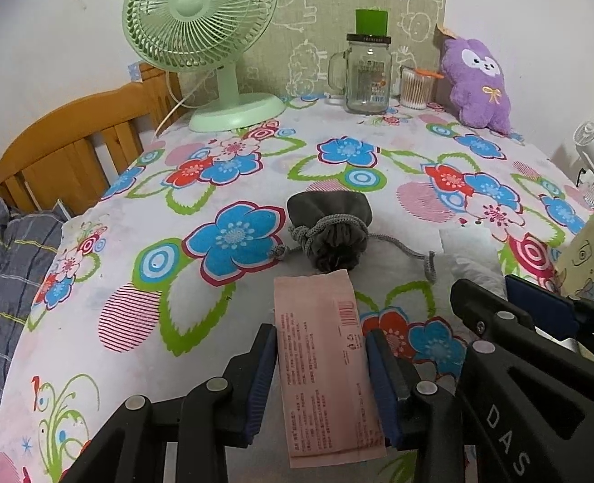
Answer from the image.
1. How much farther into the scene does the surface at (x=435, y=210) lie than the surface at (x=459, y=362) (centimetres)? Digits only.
9.9
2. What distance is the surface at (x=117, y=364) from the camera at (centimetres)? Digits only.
14.2
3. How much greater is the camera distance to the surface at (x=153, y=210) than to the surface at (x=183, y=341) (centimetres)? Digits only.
10.7
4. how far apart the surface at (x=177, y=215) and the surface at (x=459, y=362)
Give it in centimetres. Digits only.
25.7
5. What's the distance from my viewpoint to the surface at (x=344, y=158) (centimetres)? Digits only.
30.3
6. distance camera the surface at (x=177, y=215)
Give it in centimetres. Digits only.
25.0
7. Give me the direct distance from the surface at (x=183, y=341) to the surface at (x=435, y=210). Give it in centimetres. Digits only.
22.6
